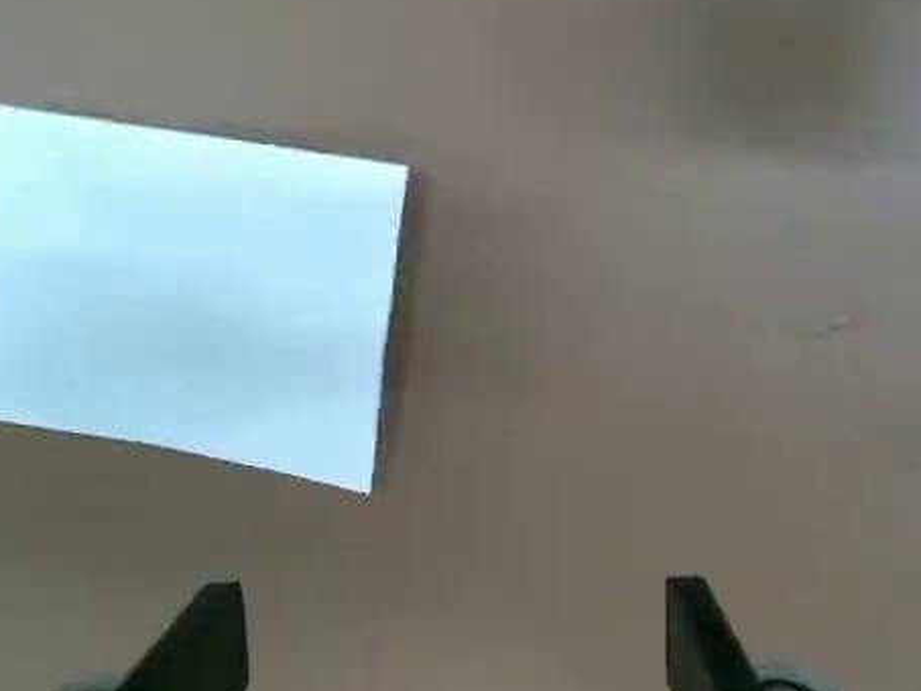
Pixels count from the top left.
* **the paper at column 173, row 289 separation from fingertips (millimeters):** 404
